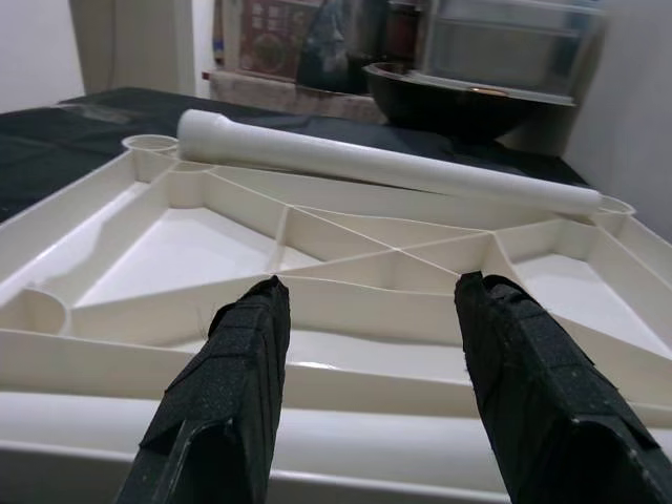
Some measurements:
How far away from the viewer does pixel (404, 478) sit?
A) 24 centimetres
B) 13 centimetres
C) 7 centimetres
B
what is distance between pixel (404, 478) and pixel (246, 81)
A) 105 centimetres
B) 188 centimetres
A
Distance of pixel (246, 81) from the lens?
A) 103 centimetres
B) 54 centimetres
C) 28 centimetres
D) 198 centimetres
A
For this photo, is pixel (486, 176) or pixel (562, 418) closer to the camera?
A) pixel (562, 418)
B) pixel (486, 176)
A
the depth at pixel (252, 348)?
A) 7 centimetres
B) 2 centimetres
C) 3 centimetres
A
Camera distance of pixel (624, 205)?
A) 10 centimetres
B) 75 centimetres
C) 38 centimetres
D) 19 centimetres
C
So how far is pixel (562, 418) from pixel (252, 348)?
A) 2 centimetres
B) 10 centimetres
C) 5 centimetres
C
What is the distance between the camera and pixel (161, 211)?
A) 270 centimetres
B) 34 centimetres
C) 135 centimetres
D) 68 centimetres
B
